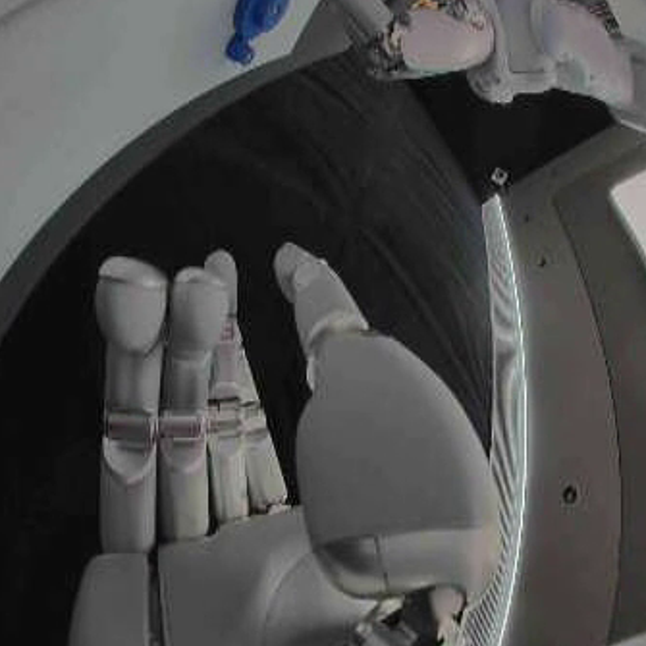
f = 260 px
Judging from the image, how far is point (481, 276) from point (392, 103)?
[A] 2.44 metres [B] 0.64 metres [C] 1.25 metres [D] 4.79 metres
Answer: [C] 1.25 metres
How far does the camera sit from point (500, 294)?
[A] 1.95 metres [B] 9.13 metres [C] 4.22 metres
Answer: [A] 1.95 metres
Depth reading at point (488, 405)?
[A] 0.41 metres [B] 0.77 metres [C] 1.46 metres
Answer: [C] 1.46 metres
